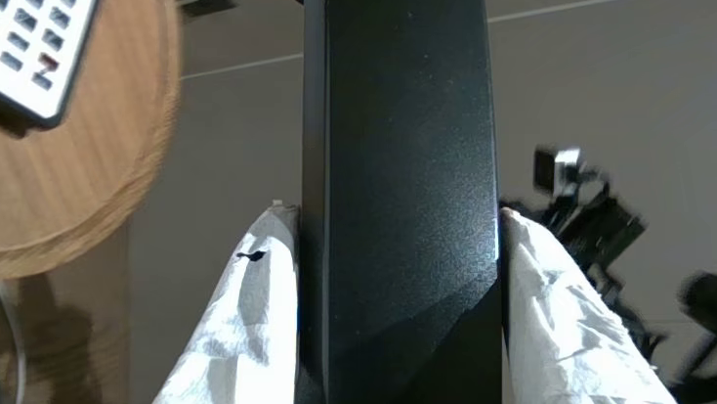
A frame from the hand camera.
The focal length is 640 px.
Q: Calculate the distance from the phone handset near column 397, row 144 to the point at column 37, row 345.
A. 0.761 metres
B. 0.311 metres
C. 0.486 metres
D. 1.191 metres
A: D.
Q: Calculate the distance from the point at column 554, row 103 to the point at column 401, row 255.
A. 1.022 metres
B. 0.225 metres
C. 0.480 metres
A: A.
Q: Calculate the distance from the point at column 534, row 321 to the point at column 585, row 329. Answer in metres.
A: 0.007 metres
